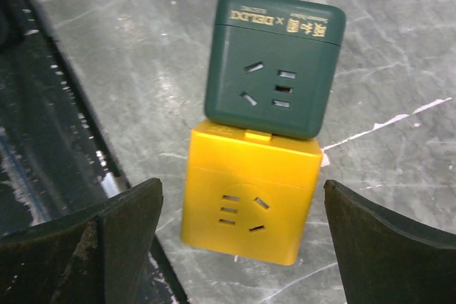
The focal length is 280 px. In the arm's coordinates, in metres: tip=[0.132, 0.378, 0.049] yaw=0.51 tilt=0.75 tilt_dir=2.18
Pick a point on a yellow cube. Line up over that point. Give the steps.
Yellow cube: at (252, 171)
Where the gripper would land: (242, 185)
Gap right in the image ≈ 0.009 m
Gap up in the image ≈ 0.013 m
Image right, in the arm's axes = (cos(yaw), sin(yaw)) = (cos(0.51), sin(0.51)) = (0.873, 0.488)
Image up, in the arm's axes = (-sin(yaw), cos(yaw)) = (-0.488, 0.873)
Move = gap right · image right + gap up · image up = 0.009 · (0.873, 0.488) + 0.013 · (-0.488, 0.873) = (0.002, 0.016) m
Goal = tip + move = (0.132, 0.378) + (0.002, 0.016) = (0.134, 0.394) m
Length of the move = √(0.002² + 0.016²) = 0.016 m
Lined up already (within 0.02 m)? 0.016 < 0.02, so yes
